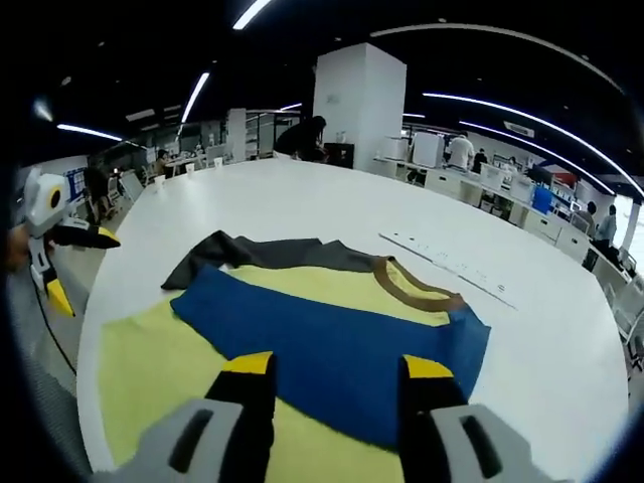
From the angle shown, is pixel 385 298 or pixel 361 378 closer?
pixel 361 378

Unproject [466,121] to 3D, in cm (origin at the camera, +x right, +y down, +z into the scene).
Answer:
(363.5, -374.8, 402.9)

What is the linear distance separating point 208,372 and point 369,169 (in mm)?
2948

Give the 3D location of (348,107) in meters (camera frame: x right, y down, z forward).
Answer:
(0.206, -2.000, 2.281)

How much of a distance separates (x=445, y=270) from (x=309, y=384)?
27.8cm

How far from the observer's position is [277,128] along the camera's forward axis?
17.274 ft

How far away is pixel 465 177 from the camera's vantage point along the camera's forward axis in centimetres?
185.9

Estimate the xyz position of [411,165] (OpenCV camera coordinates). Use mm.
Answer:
(859, -1025, 2069)

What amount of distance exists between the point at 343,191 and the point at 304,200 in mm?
174

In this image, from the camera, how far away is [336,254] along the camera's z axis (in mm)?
327

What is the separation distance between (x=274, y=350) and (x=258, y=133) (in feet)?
21.576

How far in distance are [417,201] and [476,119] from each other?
597.5 cm

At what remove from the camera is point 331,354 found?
0.177 metres

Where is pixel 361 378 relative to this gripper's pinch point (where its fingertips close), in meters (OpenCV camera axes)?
(0.013, 0.045, 0.029)

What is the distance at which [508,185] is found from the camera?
4.796 ft

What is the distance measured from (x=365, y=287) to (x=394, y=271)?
0.187ft

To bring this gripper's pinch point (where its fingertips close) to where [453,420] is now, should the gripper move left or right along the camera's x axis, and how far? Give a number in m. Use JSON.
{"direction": "right", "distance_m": 0.027}

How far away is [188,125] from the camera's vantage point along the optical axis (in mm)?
3796

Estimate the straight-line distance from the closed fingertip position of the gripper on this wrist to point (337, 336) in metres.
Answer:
0.071

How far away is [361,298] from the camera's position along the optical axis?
24.9cm

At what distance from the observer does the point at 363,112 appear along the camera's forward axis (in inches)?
87.24

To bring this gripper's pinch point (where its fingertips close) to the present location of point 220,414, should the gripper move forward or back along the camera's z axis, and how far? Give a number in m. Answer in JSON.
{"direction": "back", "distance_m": 0.077}

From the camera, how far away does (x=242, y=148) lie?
509.4 cm

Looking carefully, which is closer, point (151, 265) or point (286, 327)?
point (286, 327)

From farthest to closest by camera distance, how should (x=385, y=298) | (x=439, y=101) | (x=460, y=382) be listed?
(x=439, y=101)
(x=385, y=298)
(x=460, y=382)

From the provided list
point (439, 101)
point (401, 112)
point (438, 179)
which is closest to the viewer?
point (438, 179)

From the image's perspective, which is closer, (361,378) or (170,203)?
(361,378)
